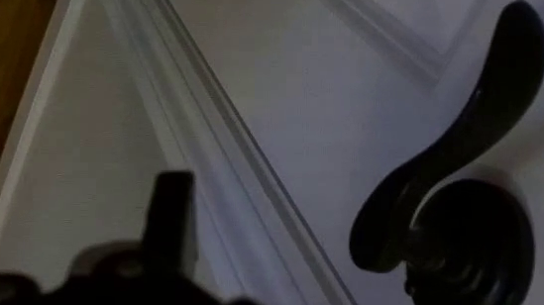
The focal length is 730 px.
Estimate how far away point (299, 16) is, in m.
0.483
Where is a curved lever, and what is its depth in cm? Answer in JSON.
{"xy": [516, 60], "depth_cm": 23.5}
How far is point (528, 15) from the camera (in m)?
0.239
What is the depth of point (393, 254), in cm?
27.8
